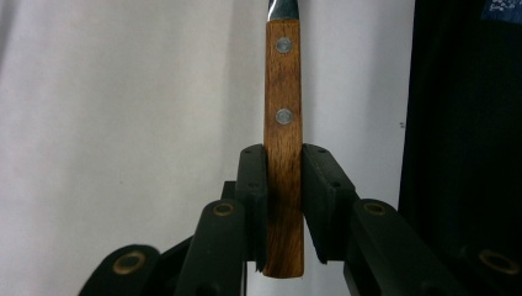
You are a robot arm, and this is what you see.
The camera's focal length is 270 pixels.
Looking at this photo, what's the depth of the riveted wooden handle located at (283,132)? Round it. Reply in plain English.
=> Measured from the camera, the riveted wooden handle located at (283,132) is 9 centimeters away.
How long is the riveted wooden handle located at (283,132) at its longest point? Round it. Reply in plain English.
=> Along its longest axis, the riveted wooden handle located at (283,132) measures 9 centimeters.
